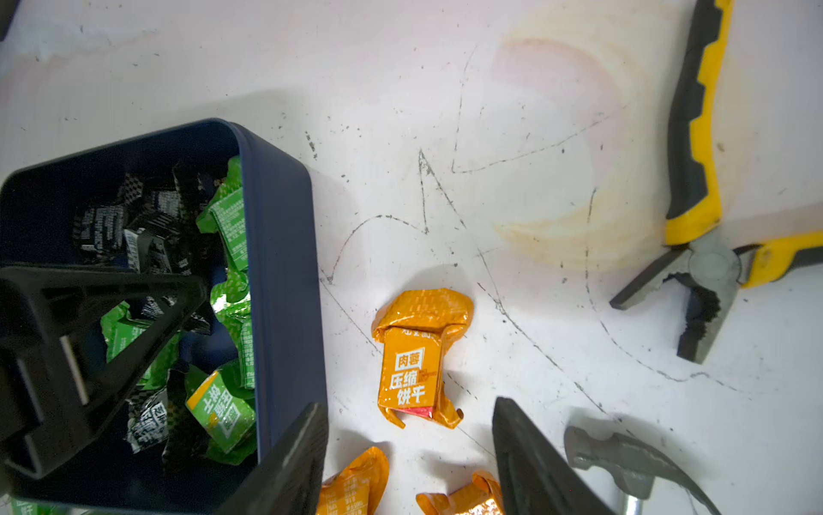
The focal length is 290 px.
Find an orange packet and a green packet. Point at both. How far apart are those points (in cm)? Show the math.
Orange packet: at (424, 320), depth ≈ 16.6 cm
Green packet: at (224, 413), depth ≈ 18.3 cm
Offset across the image ≈ 13.9 cm
Depth offset = 18.3 - 16.6 = 1.7 cm
Total distance = √(offset across the image² + depth offset²) = √(13.9² + 1.7²) = 14.0 cm
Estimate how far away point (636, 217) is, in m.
0.158
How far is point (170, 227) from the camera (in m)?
0.179
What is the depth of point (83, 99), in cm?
25.2
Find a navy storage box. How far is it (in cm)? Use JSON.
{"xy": [109, 478], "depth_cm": 18.3}
